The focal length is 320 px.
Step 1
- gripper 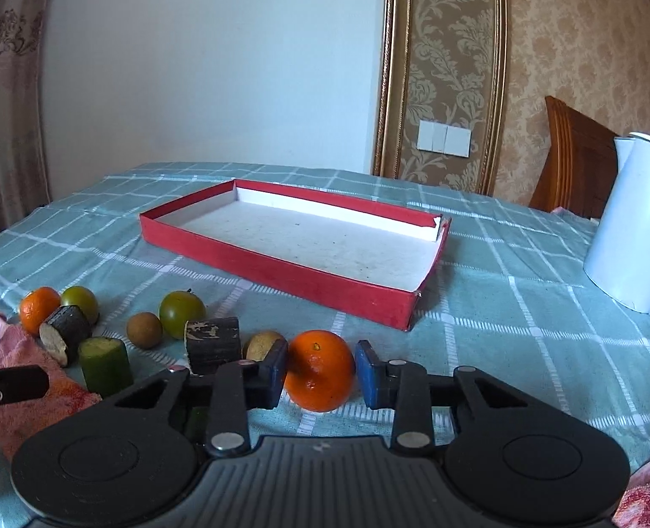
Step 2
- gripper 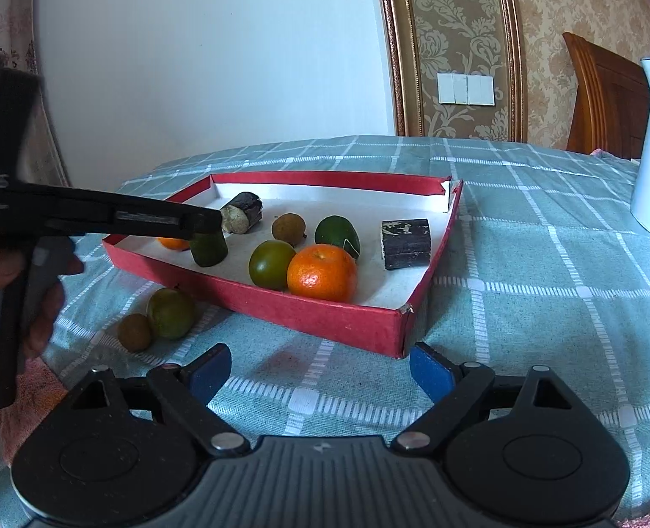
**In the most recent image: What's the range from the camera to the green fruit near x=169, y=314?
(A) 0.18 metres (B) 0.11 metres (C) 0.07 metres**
A

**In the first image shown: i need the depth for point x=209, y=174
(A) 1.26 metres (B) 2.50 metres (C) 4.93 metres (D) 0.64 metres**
D

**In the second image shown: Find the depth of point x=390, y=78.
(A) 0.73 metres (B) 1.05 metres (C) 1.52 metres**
A

